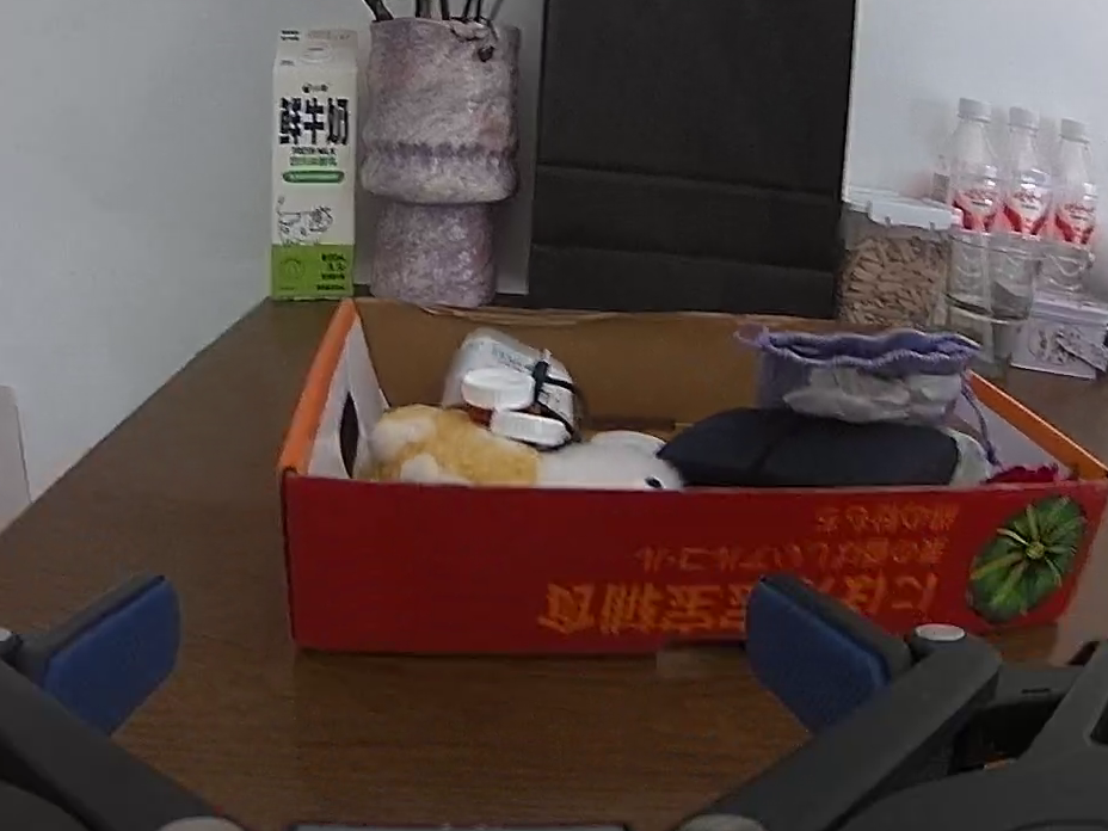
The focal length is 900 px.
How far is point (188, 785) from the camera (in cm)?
24.1
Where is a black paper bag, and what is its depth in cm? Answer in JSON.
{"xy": [694, 124], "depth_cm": 68.8}
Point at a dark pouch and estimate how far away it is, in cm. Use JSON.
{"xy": [819, 453], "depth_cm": 35.4}
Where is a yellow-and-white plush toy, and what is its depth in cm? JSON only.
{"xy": [473, 455], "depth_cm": 33.9}
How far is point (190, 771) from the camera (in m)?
0.246
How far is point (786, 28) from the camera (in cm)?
65.3
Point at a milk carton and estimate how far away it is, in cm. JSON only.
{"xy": [314, 166], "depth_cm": 74.2}
